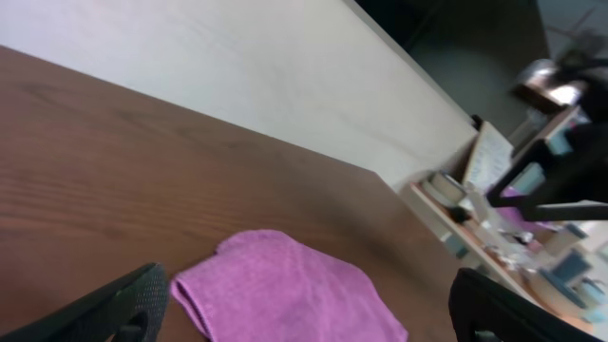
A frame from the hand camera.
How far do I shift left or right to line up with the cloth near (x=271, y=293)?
Should be 4.0 centimeters left.
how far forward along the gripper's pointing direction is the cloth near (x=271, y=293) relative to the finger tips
Around 18.1 centimeters forward.
